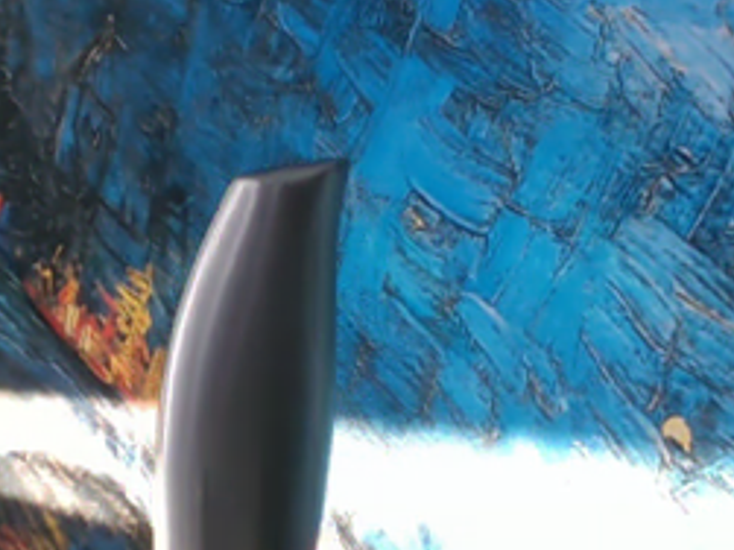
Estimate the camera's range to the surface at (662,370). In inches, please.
The surface at (662,370) sits about 12.1 inches away.

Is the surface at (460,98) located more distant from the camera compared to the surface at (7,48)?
no

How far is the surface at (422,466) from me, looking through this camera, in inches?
Roughly 14.5 inches.

